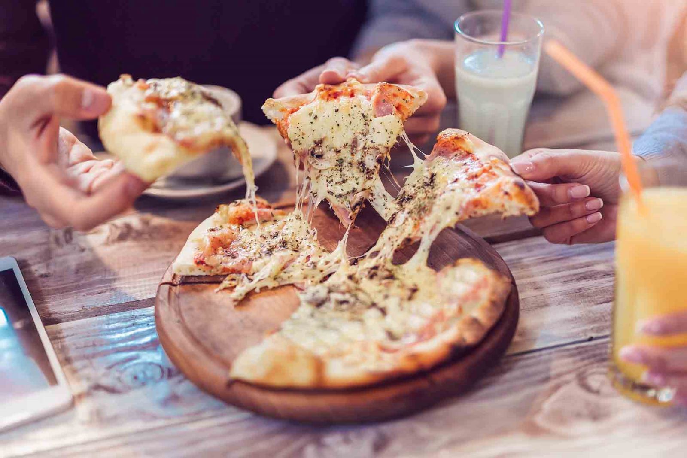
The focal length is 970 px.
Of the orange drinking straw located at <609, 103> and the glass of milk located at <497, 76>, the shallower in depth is the orange drinking straw.
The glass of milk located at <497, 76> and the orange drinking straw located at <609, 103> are 37 centimetres apart.
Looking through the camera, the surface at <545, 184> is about 85 centimetres away.
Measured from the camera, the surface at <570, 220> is 86 centimetres away.
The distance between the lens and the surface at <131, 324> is 81 centimetres.
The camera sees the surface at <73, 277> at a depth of 87 centimetres.
